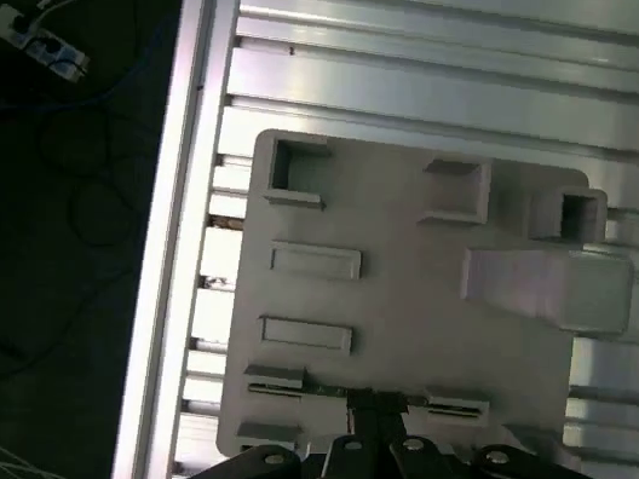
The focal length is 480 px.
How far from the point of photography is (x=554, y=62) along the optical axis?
309mm

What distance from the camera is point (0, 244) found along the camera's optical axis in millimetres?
1150

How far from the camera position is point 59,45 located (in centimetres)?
113.2

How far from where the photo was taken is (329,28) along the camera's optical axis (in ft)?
1.033

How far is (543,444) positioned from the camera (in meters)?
0.285

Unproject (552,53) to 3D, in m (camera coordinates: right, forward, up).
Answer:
(0.156, 0.309, 0.125)

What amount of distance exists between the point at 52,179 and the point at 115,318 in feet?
1.180

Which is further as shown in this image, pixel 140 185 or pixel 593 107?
pixel 140 185

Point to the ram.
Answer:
(283,386)

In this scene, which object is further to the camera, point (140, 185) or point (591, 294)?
point (140, 185)

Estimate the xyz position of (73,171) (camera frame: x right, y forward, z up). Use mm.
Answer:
(-579, 1149, 161)

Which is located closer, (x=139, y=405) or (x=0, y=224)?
(x=139, y=405)

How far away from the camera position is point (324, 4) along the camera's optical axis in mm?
314

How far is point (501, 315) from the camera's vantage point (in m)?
0.301

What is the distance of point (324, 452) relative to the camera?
121 mm

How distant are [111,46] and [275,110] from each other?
1.036 m

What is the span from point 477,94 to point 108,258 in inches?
40.76

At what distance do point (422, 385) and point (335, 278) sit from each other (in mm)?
87
